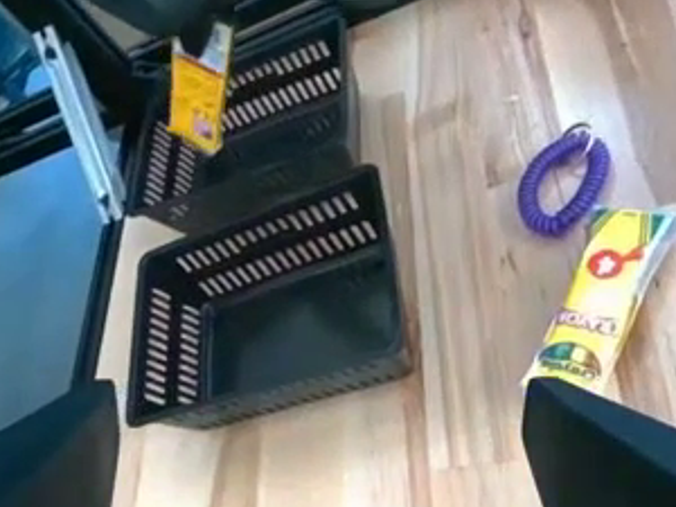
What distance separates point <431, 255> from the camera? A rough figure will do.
410 millimeters
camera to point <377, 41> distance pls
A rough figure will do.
529 millimeters
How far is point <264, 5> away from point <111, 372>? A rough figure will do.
313 millimeters
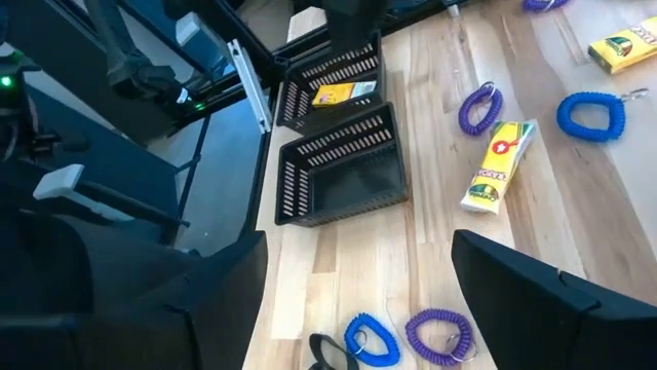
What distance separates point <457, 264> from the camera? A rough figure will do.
103 millimeters
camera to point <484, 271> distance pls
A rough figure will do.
87 millimeters
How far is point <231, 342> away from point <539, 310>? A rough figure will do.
68 millimeters
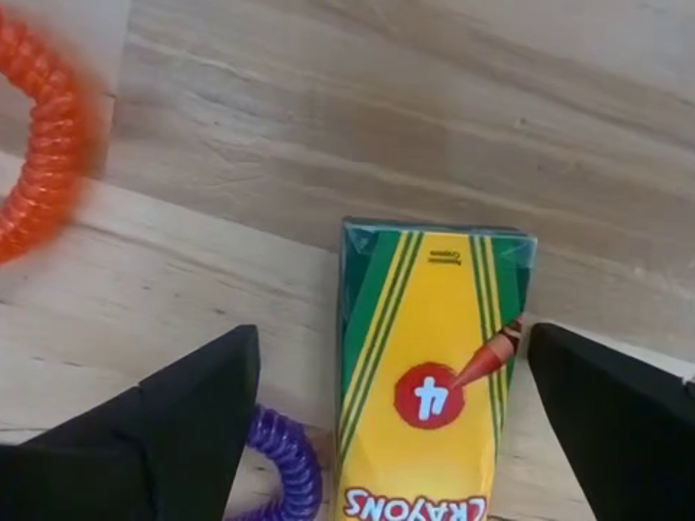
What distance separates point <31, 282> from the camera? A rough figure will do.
106 millimeters
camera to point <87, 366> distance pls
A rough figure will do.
111 millimeters
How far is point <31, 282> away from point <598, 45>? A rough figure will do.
129 millimeters
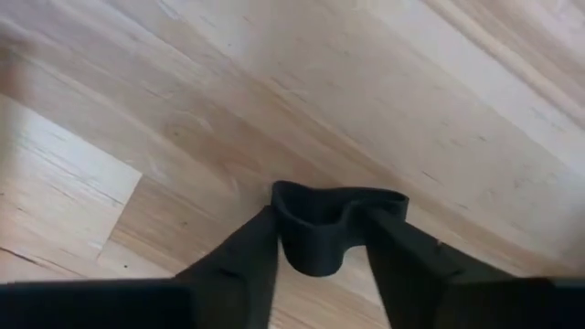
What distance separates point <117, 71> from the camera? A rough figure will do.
91 millimeters
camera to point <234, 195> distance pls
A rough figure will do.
104 millimeters
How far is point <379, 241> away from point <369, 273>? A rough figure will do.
35 millimeters
